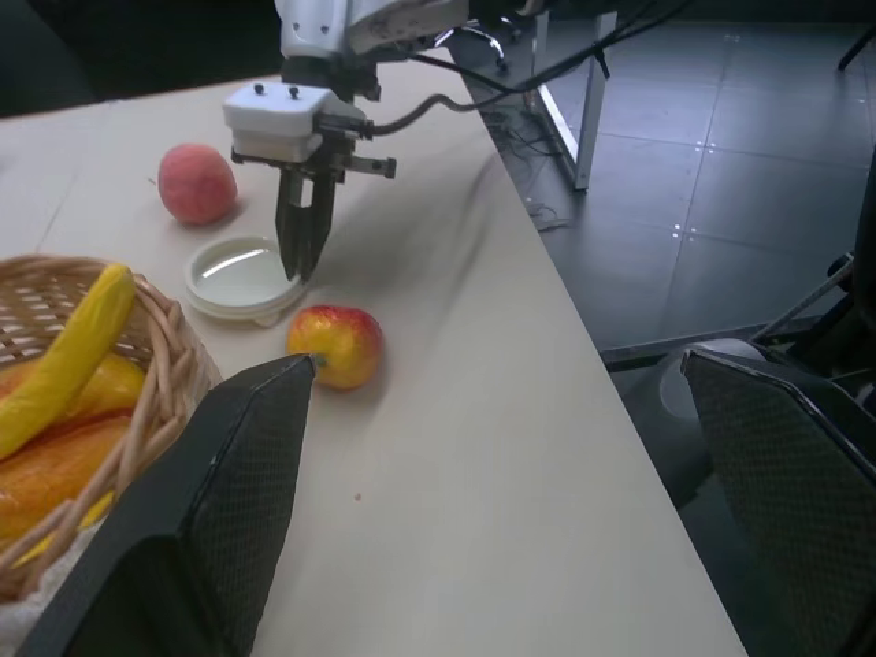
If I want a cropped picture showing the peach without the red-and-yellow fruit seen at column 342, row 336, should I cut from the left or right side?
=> right
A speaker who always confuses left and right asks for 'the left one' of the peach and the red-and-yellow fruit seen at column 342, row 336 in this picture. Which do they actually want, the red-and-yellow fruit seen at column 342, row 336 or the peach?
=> the red-and-yellow fruit
